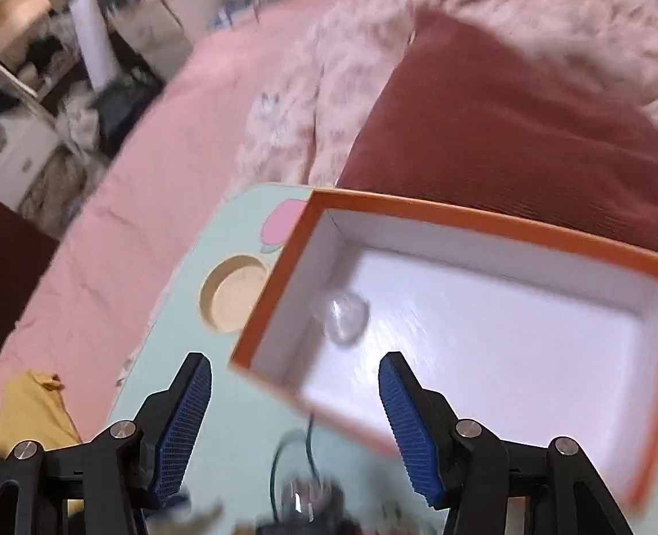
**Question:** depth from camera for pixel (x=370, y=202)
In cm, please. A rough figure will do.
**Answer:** ~22 centimetres

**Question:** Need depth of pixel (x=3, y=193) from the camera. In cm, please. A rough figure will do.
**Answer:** ~117 centimetres

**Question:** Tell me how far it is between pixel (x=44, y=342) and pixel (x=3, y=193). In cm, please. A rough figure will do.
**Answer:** ~120 centimetres

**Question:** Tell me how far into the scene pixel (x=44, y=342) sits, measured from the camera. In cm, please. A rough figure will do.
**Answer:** ~65 centimetres

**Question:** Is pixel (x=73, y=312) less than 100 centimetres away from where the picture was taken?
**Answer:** yes

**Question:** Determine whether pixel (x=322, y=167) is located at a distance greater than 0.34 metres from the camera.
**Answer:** yes

